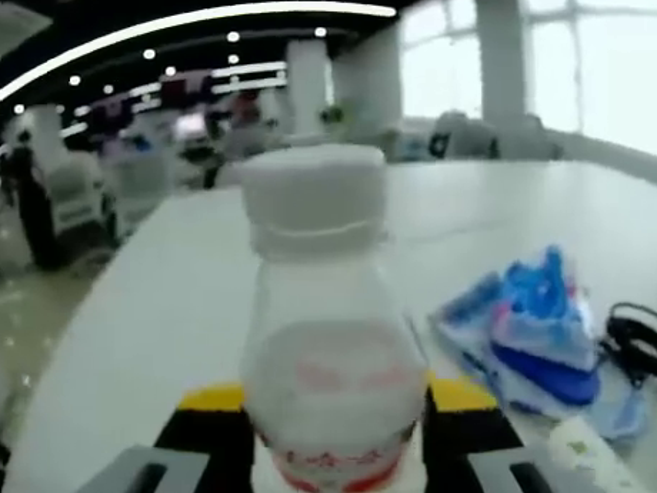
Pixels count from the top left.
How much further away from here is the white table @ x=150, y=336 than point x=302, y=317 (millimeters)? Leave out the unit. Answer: 196
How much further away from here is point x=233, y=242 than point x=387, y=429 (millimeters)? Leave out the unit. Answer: 418
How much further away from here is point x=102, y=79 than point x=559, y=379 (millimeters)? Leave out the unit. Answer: 3437
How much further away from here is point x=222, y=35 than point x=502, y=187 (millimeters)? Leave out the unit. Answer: 3054
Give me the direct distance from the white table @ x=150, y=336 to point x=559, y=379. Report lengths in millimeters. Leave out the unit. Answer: 375
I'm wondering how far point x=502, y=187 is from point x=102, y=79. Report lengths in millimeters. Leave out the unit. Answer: 5991
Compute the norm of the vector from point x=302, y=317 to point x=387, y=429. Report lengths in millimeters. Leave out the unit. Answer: 40
